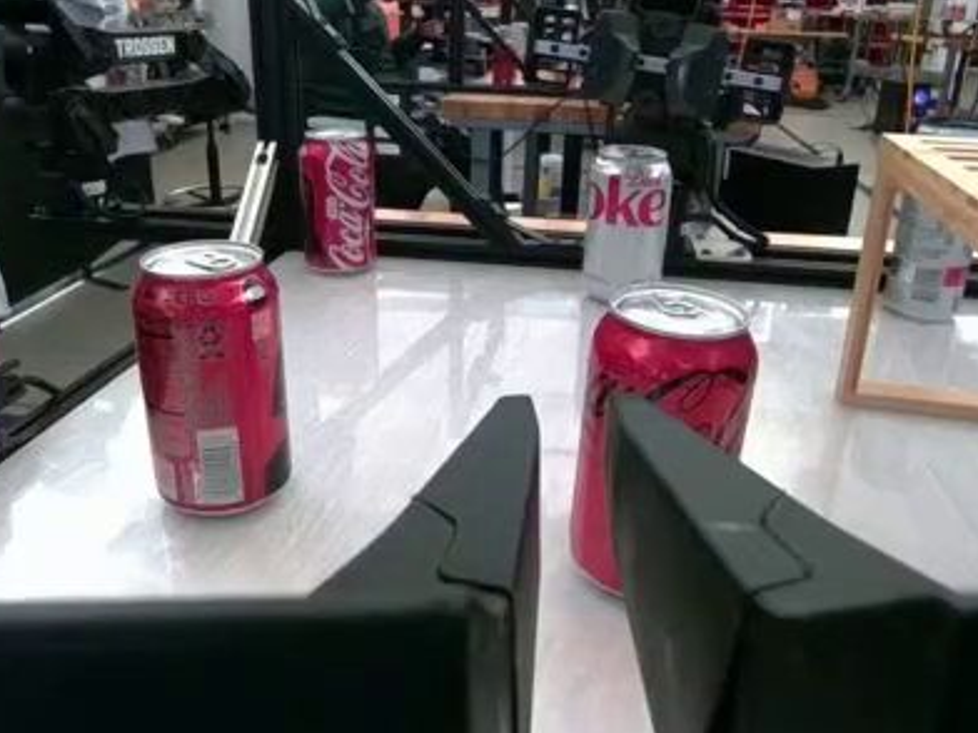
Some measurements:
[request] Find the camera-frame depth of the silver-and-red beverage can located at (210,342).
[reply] 355 millimeters
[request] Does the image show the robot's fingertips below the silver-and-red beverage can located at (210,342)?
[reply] yes
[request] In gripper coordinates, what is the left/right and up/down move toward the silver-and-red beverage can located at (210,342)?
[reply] 129 millimeters left, 83 millimeters down
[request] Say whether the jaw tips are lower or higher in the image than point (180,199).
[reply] lower
